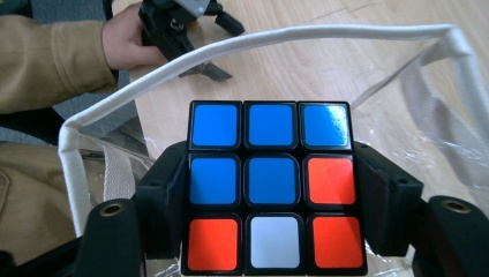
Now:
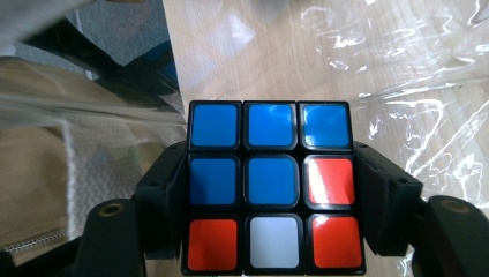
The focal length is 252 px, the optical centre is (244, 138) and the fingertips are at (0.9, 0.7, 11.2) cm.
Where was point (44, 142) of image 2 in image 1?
[45, 194]
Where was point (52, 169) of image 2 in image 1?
[48, 213]
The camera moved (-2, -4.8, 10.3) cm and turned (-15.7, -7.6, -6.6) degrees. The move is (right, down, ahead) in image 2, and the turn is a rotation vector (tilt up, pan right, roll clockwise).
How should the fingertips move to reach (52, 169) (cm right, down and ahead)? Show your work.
Match in image 1: (48, 213)
Lens distortion: small
With the camera's turn undone = (48, 213) rotated by (15.7, 7.6, 6.6) degrees = (99, 120)
Parallax in y = 120 - 169 = -49 px
Pixels from centre = 120 - 138 = -18 px
Depth = (focal length * move down - pixels from centre * move ahead) / parallax = (252 * (-4.8) - (-18) * 10.3) / (-49) = (-1209.6 - (-185.4)) / (-49) = -1024.2 / (-49) = 20.9 cm
Right of the camera: about -16.1 cm
Down from the camera: about 2.6 cm
From the fingertips = (right, down, depth) - fingertips = (-16.1, 2.6, 20.9) - (0.9, 0.7, 11.2) = (-17.0, 1.9, 9.7) cm
Between the fingers? no
